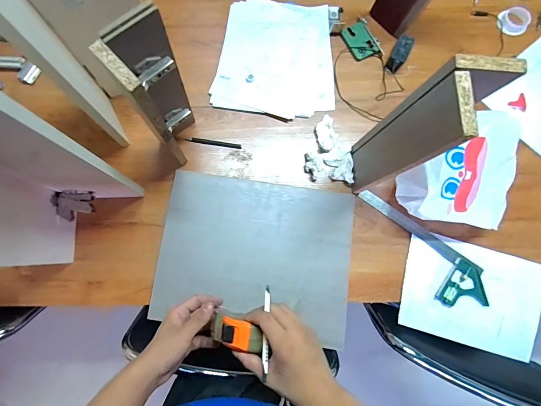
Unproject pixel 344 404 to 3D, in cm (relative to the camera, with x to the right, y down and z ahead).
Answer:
(8.5, 23.6, 41.5)

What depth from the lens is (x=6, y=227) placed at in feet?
1.713

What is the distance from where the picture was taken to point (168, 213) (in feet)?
2.316

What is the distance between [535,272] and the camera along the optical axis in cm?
78.4

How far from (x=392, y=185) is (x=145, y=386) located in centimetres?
62.8

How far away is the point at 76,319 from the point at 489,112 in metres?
1.563

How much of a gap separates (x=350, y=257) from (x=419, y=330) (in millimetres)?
202

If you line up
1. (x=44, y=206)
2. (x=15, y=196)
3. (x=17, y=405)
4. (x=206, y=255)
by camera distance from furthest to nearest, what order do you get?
(x=17, y=405) → (x=206, y=255) → (x=44, y=206) → (x=15, y=196)

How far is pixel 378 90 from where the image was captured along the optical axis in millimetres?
821

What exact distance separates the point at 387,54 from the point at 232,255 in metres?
0.623

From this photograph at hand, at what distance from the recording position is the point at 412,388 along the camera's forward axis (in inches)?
53.48

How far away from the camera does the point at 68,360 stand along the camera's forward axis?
1340 mm

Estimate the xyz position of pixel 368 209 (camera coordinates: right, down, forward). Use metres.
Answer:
(0.217, 0.012, 0.774)

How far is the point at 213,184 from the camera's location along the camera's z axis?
0.719m

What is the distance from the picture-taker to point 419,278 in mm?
780

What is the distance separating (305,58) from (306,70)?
0.031m

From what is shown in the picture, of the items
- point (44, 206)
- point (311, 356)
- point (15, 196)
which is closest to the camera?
point (311, 356)

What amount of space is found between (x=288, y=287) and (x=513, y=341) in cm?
47.6

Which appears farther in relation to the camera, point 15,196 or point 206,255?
point 206,255

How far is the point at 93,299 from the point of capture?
2.272ft

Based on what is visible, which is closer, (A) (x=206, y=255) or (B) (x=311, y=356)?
(B) (x=311, y=356)

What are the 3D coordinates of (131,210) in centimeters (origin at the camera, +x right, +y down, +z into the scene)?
(-32.0, 1.6, 72.2)

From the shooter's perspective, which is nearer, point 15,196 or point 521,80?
point 15,196
